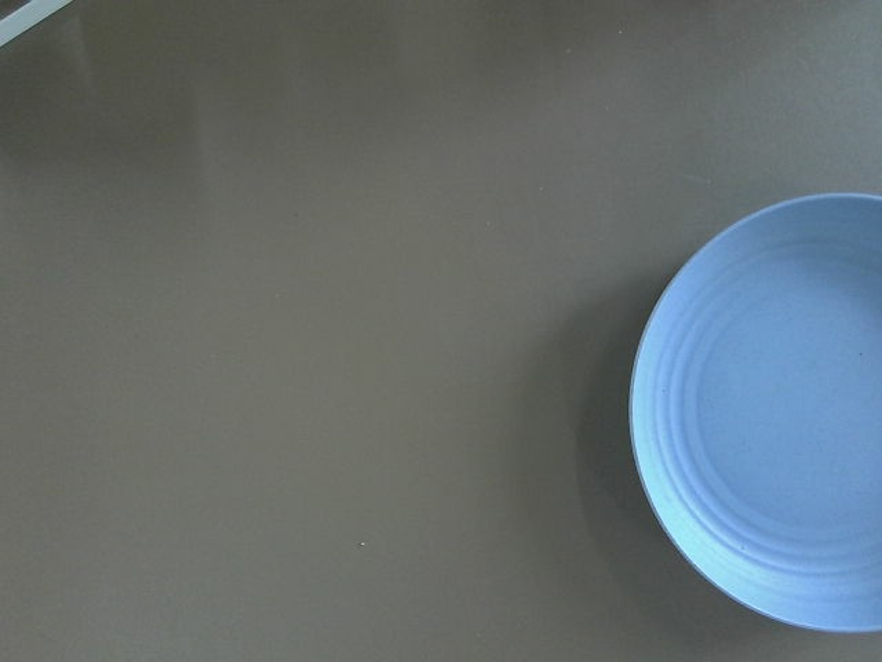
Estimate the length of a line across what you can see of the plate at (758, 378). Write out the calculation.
Physical size ≈ 20.5 cm
Edge pixels: (755, 214), (755, 608)
Apparent size = 608 - 214 = 394 px
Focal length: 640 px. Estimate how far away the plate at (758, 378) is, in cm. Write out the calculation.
Depth = focal length · physical size / apparent size = 640 · 20.5 / 394 = 33.3 cm
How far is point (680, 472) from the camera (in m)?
0.345
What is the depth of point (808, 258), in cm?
35.0
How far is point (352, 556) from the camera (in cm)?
35.3
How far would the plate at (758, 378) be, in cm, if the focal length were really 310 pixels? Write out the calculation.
Depth = focal length · physical size / apparent size = 310 · 20.5 / 394 = 16.1 cm
